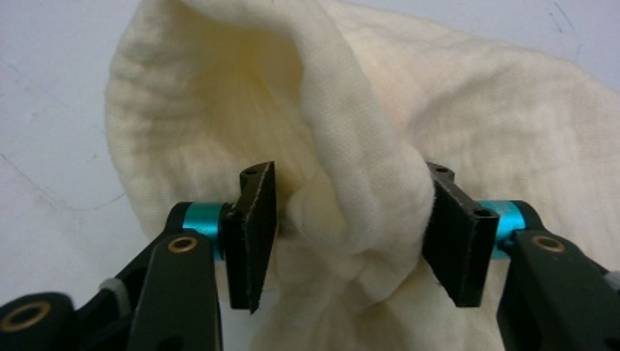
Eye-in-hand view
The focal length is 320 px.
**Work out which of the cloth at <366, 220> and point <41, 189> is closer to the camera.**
the cloth at <366, 220>

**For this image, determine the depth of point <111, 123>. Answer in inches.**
roughly 4.2 inches

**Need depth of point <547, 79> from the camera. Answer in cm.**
roughly 11.9 centimeters

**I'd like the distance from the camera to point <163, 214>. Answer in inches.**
roughly 4.3 inches

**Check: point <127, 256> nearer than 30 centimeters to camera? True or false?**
true

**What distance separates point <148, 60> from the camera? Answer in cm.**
roughly 9.6 centimeters

